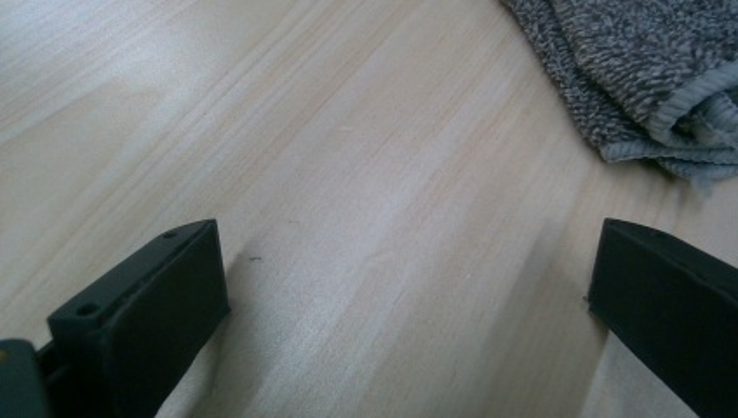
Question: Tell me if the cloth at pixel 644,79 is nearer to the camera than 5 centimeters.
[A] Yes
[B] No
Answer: B

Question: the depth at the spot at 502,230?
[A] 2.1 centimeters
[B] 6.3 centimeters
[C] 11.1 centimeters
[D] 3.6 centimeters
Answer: C

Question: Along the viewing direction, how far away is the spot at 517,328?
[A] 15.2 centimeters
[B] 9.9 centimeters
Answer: B

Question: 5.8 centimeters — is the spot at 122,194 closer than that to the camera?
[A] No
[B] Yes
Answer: A

